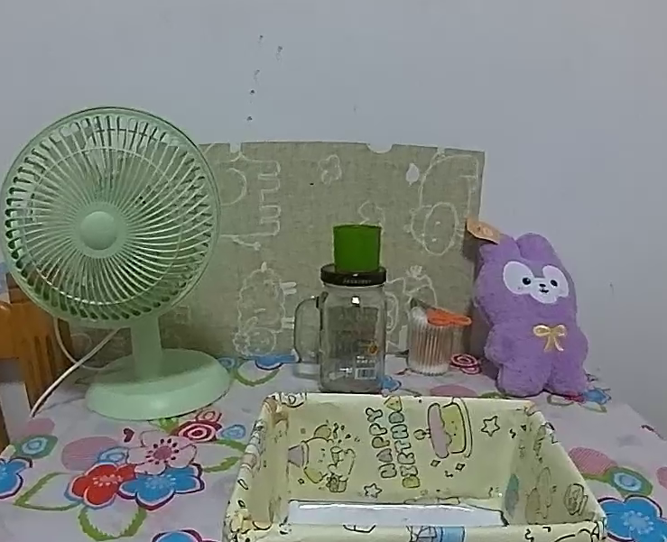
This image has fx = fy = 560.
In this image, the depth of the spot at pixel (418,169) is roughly 28 inches.
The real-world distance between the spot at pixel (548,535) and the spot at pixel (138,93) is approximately 26 inches.
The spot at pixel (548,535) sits 9 inches from the camera.
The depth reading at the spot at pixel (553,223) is 30 inches.
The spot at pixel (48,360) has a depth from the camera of 27 inches.
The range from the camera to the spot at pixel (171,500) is 16 inches.
